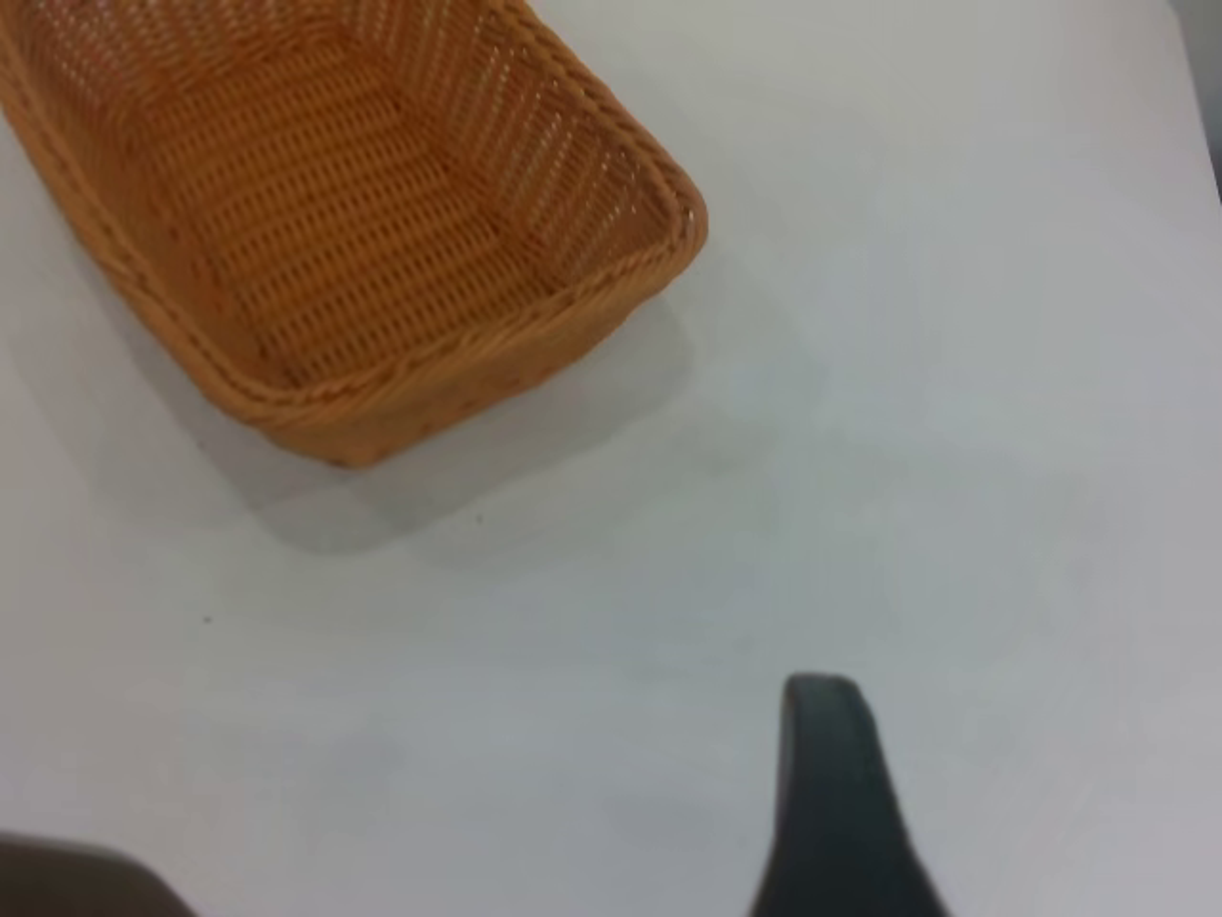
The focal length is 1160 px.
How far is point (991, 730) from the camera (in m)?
0.447
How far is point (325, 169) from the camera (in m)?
0.551
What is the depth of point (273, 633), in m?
0.442
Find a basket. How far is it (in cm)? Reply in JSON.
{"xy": [375, 211], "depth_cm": 54.1}
